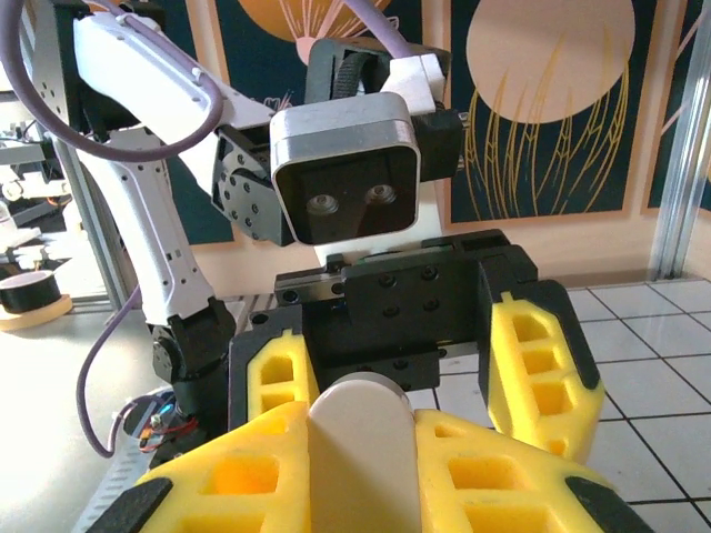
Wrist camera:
lens-to-surface at <581, 179> distance (mm): 757
range to the surface at <650, 370> (mm): 545
viewer distance to the surface at <590, 227> (mm): 792
distance between the surface at <546, 72> and the surface at <240, 205> (mm): 624
the surface at <362, 315> depth (from camera) (mm): 175
